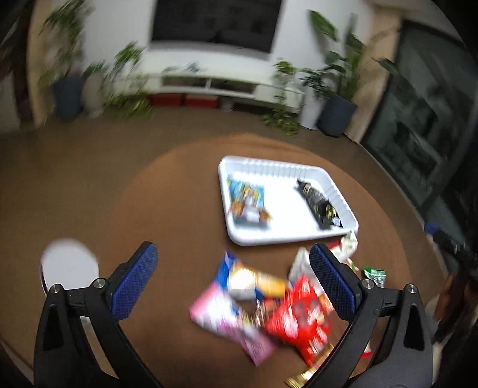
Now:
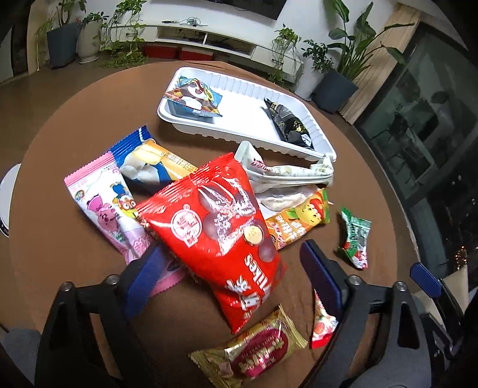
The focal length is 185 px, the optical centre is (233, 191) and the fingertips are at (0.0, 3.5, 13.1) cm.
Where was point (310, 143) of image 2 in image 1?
[339, 223]
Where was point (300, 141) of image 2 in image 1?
[332, 224]
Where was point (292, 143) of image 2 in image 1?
[326, 228]
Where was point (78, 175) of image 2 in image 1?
[198, 304]
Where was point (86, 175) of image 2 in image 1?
[205, 303]
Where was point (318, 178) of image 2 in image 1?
[348, 256]
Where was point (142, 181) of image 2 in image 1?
[244, 297]
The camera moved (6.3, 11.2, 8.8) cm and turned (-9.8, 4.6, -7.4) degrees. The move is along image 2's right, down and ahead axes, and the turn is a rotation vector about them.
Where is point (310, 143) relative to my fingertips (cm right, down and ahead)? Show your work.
In image 1: (339, 223)
Lens distortion: too large to triangulate
Estimated depth ≈ 28.4 cm
Right of the camera ≈ 13.1 cm
Down from the camera ≈ -8.1 cm
Offset = (right, down, depth) - fingertips = (13.1, -8.1, 28.4) - (0.0, 3.5, 13.1) = (13.1, -11.6, 15.3) cm
If I closed now, would that point be between the fingertips? no
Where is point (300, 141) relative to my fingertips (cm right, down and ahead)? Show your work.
In image 1: (332, 224)
Lens distortion: too large to triangulate
Estimated depth ≈ 27.2 cm
Right of the camera ≈ 10.8 cm
Down from the camera ≈ -7.9 cm
Offset = (right, down, depth) - fingertips = (10.8, -7.9, 27.2) - (0.0, 3.5, 13.1) = (10.8, -11.4, 14.1) cm
If I closed now, would that point be between the fingertips? no
